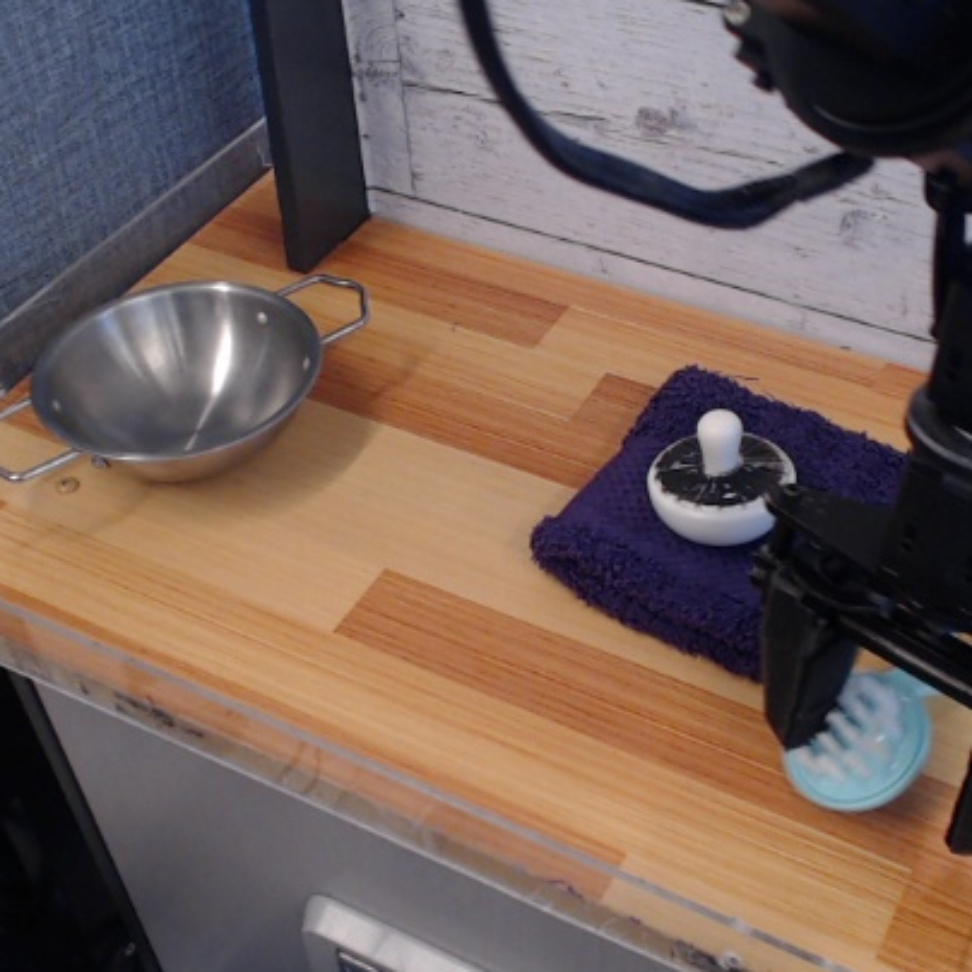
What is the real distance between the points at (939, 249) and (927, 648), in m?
0.101
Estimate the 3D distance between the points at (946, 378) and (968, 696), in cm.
8.3
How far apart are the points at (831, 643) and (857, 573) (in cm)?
2.2
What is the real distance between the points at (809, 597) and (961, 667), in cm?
4.1
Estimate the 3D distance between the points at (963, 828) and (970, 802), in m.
0.010
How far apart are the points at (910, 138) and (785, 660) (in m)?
0.182
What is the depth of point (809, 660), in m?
0.378
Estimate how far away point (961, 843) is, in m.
0.364
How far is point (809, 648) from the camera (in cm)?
37.5
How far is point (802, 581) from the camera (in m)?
0.369
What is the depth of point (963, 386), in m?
0.314
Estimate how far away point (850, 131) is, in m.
0.230
